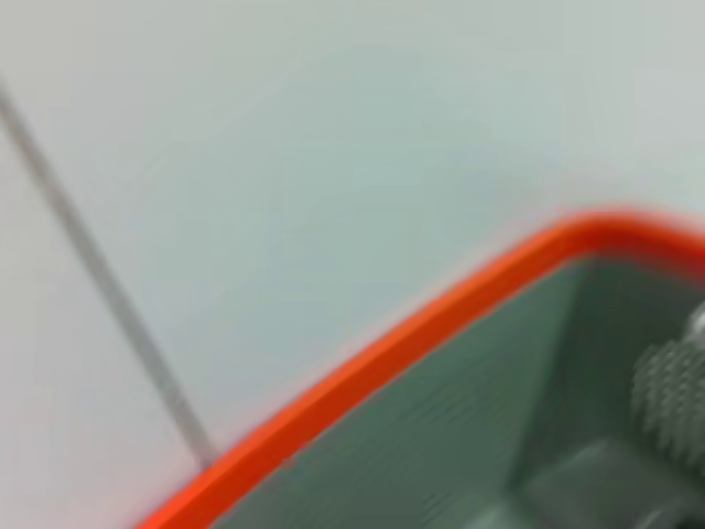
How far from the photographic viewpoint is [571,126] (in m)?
0.37

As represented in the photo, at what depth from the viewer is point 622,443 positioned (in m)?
0.48

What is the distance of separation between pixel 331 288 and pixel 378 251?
0.03 meters

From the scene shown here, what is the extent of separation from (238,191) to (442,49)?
11.4 cm

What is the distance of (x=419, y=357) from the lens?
1.199ft

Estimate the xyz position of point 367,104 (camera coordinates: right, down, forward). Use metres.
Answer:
(0.010, -0.073, 0.297)

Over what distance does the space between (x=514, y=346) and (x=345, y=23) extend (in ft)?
0.73

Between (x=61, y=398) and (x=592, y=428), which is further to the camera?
(x=592, y=428)

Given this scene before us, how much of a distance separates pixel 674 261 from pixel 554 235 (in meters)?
0.06

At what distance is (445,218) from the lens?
0.35 meters

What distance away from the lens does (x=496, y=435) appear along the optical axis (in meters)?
0.44

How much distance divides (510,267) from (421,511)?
0.17 meters

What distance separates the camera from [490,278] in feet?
1.21

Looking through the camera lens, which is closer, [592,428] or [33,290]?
[33,290]

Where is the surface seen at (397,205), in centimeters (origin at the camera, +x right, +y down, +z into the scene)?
(2.6, -3.1, 33.1)

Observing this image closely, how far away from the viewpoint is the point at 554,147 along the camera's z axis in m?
0.37

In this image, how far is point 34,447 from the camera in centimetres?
27.9

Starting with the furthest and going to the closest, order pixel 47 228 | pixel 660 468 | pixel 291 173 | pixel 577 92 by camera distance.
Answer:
pixel 660 468 → pixel 577 92 → pixel 291 173 → pixel 47 228

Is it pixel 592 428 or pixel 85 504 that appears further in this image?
pixel 592 428

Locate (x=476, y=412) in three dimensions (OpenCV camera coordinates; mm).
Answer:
(81, 89, 415)

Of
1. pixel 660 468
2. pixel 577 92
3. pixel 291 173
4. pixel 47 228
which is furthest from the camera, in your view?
pixel 660 468

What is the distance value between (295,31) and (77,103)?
0.09m

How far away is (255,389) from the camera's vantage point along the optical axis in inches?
12.89
